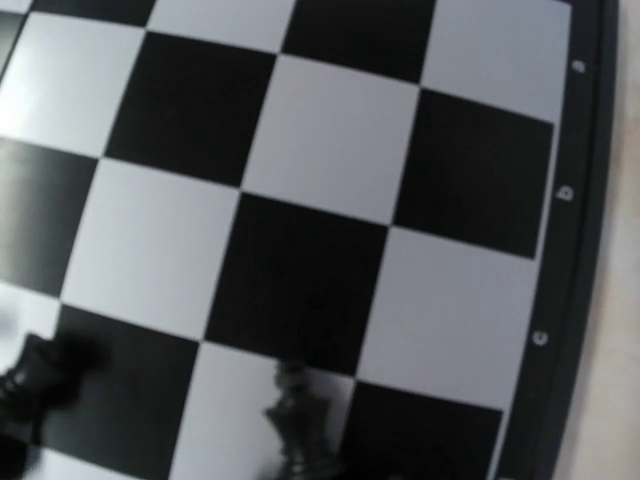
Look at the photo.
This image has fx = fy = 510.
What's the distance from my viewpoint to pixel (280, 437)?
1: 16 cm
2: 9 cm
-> 2
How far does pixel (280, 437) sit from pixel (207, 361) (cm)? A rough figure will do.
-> 2 cm
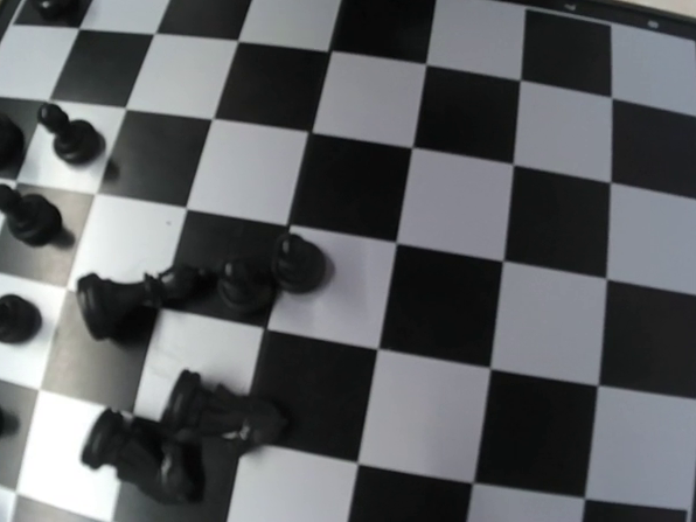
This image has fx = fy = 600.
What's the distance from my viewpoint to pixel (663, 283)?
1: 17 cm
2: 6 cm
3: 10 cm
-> 1
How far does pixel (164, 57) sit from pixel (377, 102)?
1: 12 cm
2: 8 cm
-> 2
